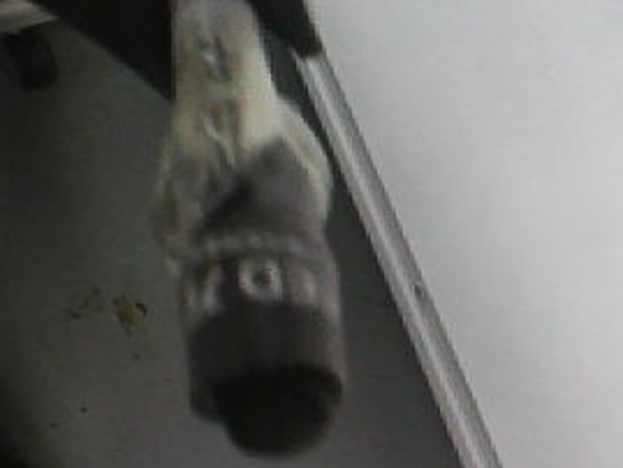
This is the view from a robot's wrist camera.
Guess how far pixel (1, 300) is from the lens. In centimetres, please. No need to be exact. 114 cm
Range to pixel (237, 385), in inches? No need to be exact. 6 in
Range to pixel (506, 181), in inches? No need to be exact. 16 in
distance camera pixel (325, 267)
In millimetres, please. 161 mm
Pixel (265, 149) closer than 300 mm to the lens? yes
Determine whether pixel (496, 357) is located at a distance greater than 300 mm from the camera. yes
